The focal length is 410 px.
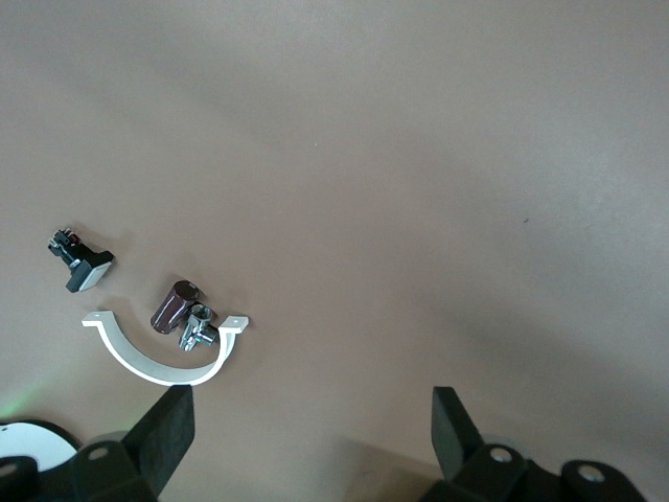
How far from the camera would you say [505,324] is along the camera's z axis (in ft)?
1.370

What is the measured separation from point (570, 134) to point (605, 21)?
0.082 metres

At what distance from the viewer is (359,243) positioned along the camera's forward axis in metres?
0.403

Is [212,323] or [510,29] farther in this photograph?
[212,323]

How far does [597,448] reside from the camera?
46.4 centimetres

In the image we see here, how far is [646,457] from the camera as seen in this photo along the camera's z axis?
1.510 feet

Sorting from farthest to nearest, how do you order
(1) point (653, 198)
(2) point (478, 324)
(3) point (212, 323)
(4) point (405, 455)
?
(4) point (405, 455), (3) point (212, 323), (2) point (478, 324), (1) point (653, 198)

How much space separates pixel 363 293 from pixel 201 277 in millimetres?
179

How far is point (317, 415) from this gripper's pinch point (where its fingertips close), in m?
0.368

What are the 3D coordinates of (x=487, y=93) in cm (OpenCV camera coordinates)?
(12.4, -13.4, 33.3)

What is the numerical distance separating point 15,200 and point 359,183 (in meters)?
0.378

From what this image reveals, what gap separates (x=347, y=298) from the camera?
0.431 metres

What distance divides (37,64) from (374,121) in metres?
0.320

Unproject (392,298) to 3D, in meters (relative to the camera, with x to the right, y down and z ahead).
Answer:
(0.057, 0.045, 0.423)

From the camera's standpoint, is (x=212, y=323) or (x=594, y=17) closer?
(x=594, y=17)

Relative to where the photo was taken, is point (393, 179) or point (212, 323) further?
point (212, 323)

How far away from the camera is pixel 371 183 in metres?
0.377

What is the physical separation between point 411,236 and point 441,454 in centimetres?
27.4

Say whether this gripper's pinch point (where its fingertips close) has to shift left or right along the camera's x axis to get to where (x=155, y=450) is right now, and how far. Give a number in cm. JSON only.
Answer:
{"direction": "left", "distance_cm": 4.4}

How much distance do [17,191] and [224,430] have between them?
0.376m

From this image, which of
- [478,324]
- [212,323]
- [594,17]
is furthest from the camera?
[212,323]

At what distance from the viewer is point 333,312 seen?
1.443 feet

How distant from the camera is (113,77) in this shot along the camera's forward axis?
1.218 feet

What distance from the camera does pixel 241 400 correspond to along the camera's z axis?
0.513 metres

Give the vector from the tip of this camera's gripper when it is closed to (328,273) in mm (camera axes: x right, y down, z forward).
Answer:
(1, -44, 257)

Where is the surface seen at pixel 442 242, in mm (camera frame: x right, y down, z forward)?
(101, -13, 391)

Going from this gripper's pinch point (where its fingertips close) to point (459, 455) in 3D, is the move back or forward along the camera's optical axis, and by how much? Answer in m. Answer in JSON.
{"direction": "back", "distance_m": 0.048}
